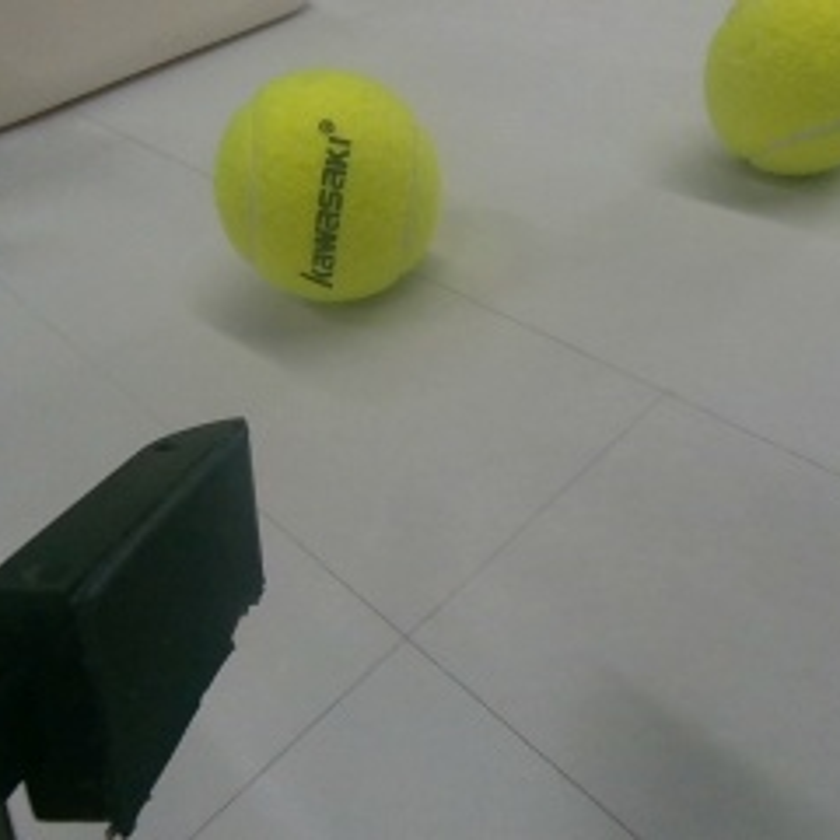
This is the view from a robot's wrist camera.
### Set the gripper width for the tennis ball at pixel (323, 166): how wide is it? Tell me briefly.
roughly 6.3 centimetres

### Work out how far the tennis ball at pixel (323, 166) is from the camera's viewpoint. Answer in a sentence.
The camera is 19.9 centimetres from the tennis ball at pixel (323, 166).

